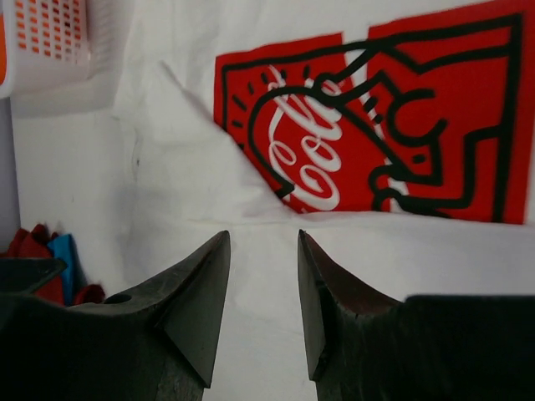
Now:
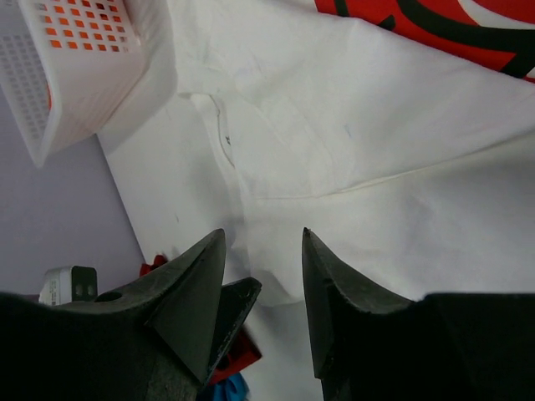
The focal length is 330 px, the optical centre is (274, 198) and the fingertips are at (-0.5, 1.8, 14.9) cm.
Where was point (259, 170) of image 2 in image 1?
[153, 190]
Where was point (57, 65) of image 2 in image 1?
[18, 62]
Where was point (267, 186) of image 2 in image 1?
[155, 202]
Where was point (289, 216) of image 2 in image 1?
[163, 226]
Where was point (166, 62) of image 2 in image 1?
[108, 83]
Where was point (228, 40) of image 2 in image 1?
[159, 104]
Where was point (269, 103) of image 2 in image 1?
[171, 155]
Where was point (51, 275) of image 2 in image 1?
out of view
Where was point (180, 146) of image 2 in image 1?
[97, 148]
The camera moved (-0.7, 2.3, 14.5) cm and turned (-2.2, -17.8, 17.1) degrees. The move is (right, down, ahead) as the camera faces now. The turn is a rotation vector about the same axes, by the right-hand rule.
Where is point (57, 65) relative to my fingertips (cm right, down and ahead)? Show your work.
Match in image 1: (18, 62)
Lens distortion: small
Corrected for the turn = (18, 62) rotated by (2.2, 17.8, -17.1) degrees = (127, 127)
Parallax in x = 127 - 57 = 70 px
Pixels from centre = 127 - 274 = -147 px
Depth = (focal length · move right - pixels from centre · move ahead) / parallax = (330 · (-0.7) - (-147) · 14.5) / 70 = (-231 - (-2131.5)) / 70 = 1900.5 / 70 = 27.1 cm
Right of the camera ≈ -18.1 cm
Down from the camera ≈ -11.1 cm
Offset = (right, down, depth) - fingertips = (-18.1, -11.1, 27.1) - (-0.5, 1.8, 14.9) = (-17.6, -12.9, 12.2) cm
Between the fingers? no
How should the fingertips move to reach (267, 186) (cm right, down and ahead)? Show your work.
Match in image 1: (155, 202)
Lens distortion: small
Corrected for the turn = (155, 202) rotated by (2.2, 17.8, -17.1) degrees = (265, 208)
Parallax in y = 208 - 186 = 22 px
Pixels from centre = 208 - 198 = 10 px
Depth = (focal length · move down - pixels from centre · move ahead) / parallax = (330 · 2.3 - 10 · 14.5) / 22 = (759 - 145) / 22 = 614 / 22 = 27.9 cm
Right of the camera = (x - centre x) · depth / focal length = (267 - 274) · 27.9 / 330 = -0.6 cm
Down from the camera = (y - centre y) · depth / focal length = (186 - 198) · 27.9 / 330 = -1.0 cm
Offset = (right, down, depth) - fingertips = (-0.6, -1.0, 27.9) - (-0.5, 1.8, 14.9) = (-0.1, -2.8, 13.0) cm
Between the fingers? no
